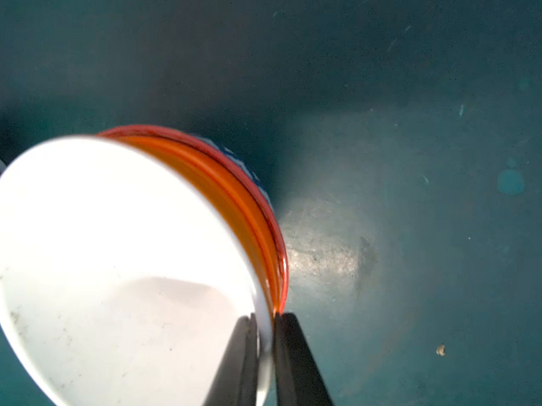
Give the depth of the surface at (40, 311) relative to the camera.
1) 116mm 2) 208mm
1
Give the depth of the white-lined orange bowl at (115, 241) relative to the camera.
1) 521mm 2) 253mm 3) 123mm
3
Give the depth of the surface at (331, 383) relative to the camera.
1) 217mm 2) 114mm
1
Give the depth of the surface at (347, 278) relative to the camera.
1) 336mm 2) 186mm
2
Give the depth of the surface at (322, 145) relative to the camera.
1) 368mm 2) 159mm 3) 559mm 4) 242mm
2
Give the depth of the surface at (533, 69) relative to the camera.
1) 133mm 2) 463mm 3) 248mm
1
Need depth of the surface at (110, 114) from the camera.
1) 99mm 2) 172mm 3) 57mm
2
